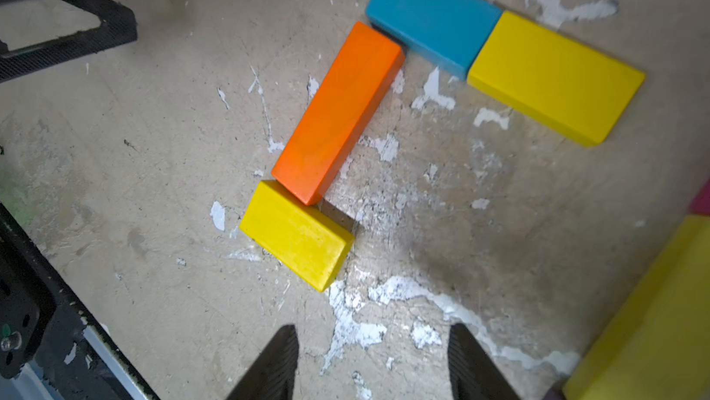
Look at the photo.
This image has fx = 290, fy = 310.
(1) How far into the scene is the long orange block at pixel (370,57), counting from the camera? No need to be exact. Use a full sentence.
Solution: In camera coordinates, the long orange block at pixel (370,57) has a depth of 15 centimeters.
(2) Determine the vertical component, in the gripper camera image, of the long orange block at pixel (370,57)'s offset from the gripper's pointing line. No need to be exact. Use a full sentence.
Solution: Measured in the wrist cam image, the long orange block at pixel (370,57)'s vertical distance from the end effector's aim line is 7 centimeters up.
(3) Shift needed to aim at the teal block at pixel (419,8), excluding any forward motion? No need to be exact. Use a full sentence.
Solution: For a straight-on approach to the teal block at pixel (419,8), shift the end effector 2 centimeters to the right and 9 centimeters up.
(4) From the camera, how far is the short yellow matte corner block at pixel (309,243)? No need to be exact. Use a full sentence.
Solution: Looking through the camera, the short yellow matte corner block at pixel (309,243) is about 15 centimeters away.
(5) how far is the short yellow matte corner block at pixel (309,243) off the gripper centerline, left or right? No need to be exact. Use a full sentence.
Solution: The TCP must translate sideways to align with the short yellow matte corner block at pixel (309,243), by 3 centimeters to the left.
(6) tcp to the teal block at pixel (419,8) along the approach axis, how far
No need to be exact. Use a full sentence.
Solution: The forward offset of the teal block at pixel (419,8) from the gripper's fingertips along the gripper's pointing direction is 10 centimeters.
